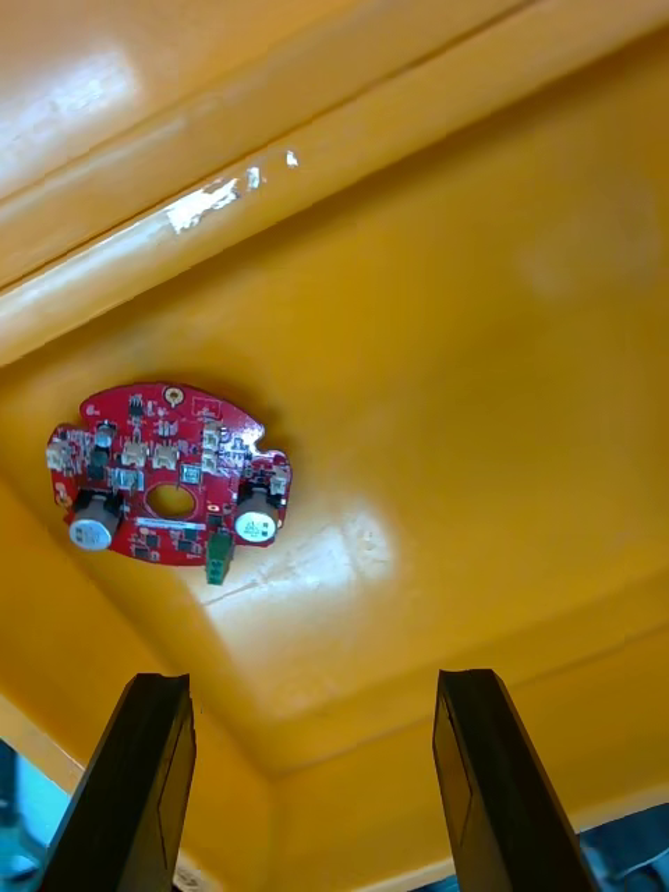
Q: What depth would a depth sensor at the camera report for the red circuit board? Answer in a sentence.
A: Its depth is about 201 millimetres.
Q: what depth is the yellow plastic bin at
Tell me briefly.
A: About 191 millimetres from the camera.
